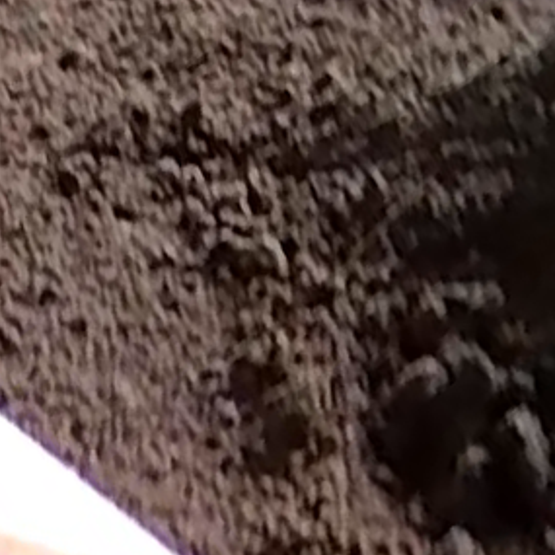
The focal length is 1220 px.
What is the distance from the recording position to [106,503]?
590mm

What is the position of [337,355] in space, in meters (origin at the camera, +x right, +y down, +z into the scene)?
(0.032, 0.041, 0.657)

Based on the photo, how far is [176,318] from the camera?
2.353 feet

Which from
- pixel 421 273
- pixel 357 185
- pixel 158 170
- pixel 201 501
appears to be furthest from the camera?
pixel 158 170

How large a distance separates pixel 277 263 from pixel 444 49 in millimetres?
229

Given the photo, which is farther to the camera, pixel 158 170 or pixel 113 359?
pixel 158 170

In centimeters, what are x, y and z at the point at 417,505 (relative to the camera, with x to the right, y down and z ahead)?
(6.8, 11.1, 61.6)

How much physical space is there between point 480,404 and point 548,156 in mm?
147

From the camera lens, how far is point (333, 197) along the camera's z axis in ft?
2.47

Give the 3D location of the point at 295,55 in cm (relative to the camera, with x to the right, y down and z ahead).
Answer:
(1.4, -17.1, 93.1)

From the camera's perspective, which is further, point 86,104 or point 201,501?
point 86,104

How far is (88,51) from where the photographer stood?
1083 millimetres

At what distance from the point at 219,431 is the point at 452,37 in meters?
0.38

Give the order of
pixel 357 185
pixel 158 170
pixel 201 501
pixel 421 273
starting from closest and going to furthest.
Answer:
1. pixel 201 501
2. pixel 421 273
3. pixel 357 185
4. pixel 158 170

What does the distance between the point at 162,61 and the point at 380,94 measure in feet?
0.97

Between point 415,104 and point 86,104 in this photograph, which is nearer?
point 415,104

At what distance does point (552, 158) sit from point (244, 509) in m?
0.26

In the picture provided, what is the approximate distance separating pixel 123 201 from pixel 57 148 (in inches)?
2.69

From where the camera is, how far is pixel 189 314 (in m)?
0.72

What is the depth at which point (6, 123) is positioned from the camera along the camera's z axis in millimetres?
864

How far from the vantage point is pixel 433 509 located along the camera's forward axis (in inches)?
24.65

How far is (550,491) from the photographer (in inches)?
23.96

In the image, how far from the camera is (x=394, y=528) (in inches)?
23.81
